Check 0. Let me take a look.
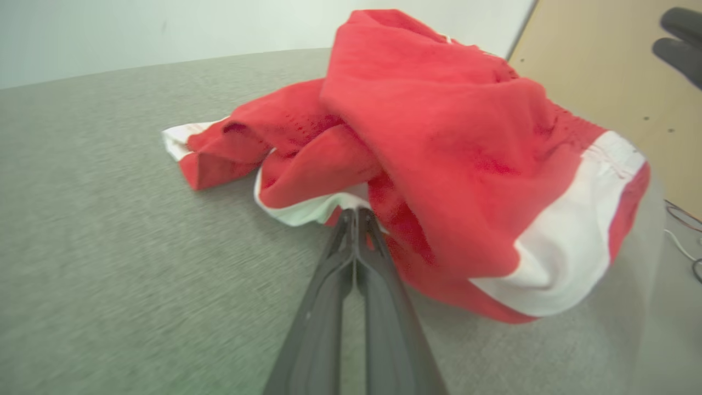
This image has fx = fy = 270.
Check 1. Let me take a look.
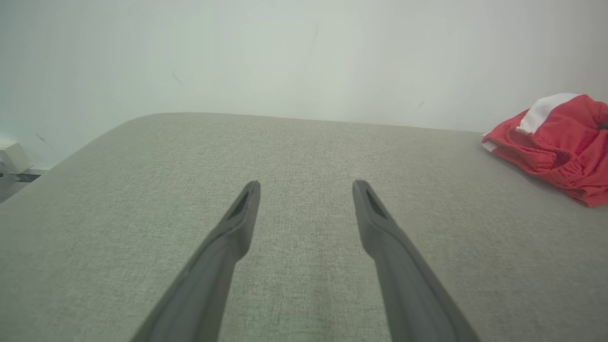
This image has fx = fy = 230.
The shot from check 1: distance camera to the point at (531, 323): 150 mm
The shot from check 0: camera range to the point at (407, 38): 128 mm
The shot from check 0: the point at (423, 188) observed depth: 79 mm
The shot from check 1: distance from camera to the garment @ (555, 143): 265 mm
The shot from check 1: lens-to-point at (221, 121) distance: 391 mm
